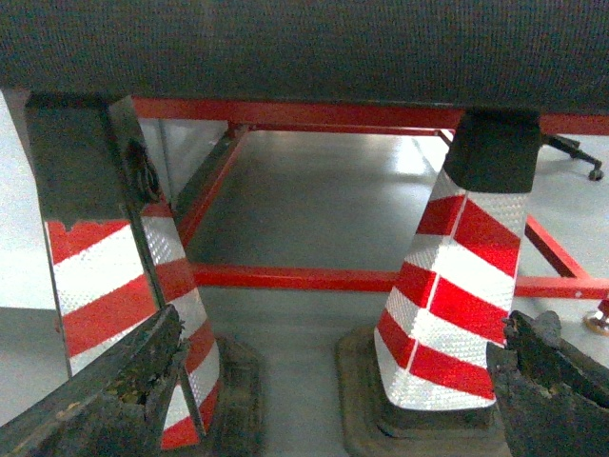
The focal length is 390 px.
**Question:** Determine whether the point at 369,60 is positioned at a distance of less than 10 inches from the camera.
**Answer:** yes

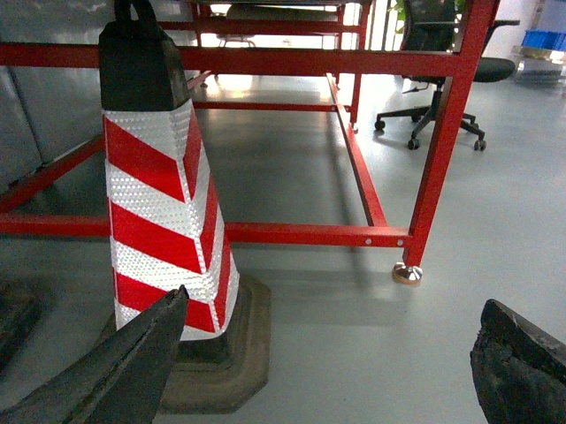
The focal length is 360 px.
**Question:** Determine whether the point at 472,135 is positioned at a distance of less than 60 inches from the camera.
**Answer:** no

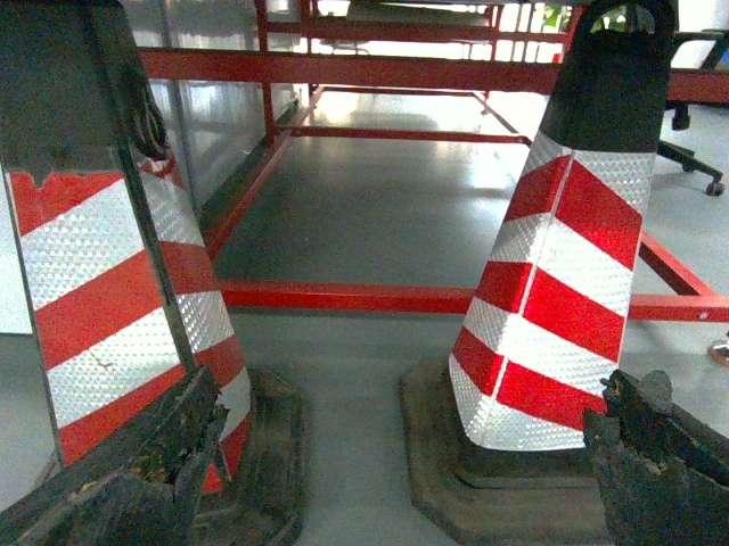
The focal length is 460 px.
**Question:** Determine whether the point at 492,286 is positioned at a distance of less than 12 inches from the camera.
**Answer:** no

